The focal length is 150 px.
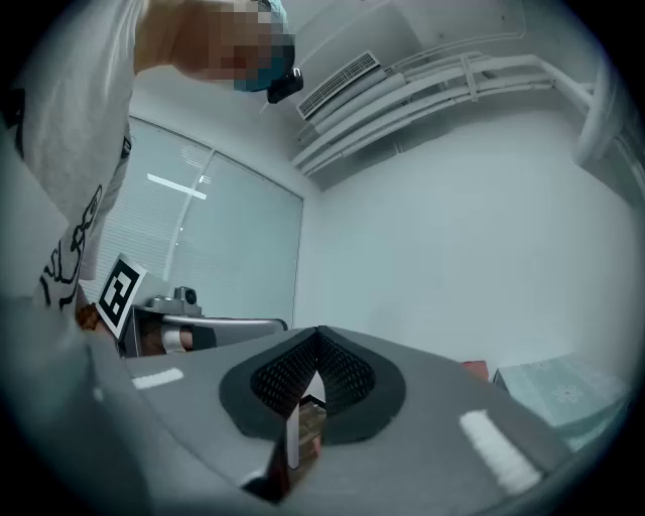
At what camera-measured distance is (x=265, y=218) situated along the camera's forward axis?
1.484m

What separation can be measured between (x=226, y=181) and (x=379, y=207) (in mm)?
1521

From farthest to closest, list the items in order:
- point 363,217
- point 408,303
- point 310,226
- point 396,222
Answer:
point 310,226
point 363,217
point 396,222
point 408,303

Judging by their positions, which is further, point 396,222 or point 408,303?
point 396,222

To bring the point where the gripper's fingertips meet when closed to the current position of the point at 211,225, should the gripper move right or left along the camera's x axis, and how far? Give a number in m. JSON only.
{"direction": "left", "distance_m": 0.910}

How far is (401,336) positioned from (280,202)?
1761 millimetres

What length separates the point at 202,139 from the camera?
1037 mm

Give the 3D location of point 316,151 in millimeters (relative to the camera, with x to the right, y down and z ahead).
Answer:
(-44, -1256, 1652)

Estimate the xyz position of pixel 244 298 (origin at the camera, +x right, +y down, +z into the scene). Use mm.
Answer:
(-667, 390, 1223)

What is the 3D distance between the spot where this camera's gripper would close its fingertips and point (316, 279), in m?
1.764

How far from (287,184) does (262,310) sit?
1.431 meters

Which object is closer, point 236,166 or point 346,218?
point 236,166

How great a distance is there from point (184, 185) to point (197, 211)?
0.828 feet

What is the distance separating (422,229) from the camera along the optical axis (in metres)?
1.114

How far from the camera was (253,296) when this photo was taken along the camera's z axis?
128.3 cm

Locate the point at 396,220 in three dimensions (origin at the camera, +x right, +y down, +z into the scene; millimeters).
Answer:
(702, -316, 1301)

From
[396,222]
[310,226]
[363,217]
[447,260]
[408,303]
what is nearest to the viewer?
[447,260]

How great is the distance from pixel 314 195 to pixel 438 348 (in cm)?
214.1

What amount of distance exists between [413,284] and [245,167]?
1925 millimetres

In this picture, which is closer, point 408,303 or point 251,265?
point 408,303

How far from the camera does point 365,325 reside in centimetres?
128.1

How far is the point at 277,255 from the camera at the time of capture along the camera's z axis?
5.020 ft

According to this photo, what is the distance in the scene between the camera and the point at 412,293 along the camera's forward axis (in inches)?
42.06

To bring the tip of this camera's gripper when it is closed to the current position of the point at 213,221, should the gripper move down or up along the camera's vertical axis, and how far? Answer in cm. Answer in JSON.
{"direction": "up", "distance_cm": 33.4}

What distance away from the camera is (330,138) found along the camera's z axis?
1.393 metres

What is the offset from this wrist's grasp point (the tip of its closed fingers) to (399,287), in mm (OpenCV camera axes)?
(658, 223, 1049)

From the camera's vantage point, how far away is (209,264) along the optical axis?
1060 mm
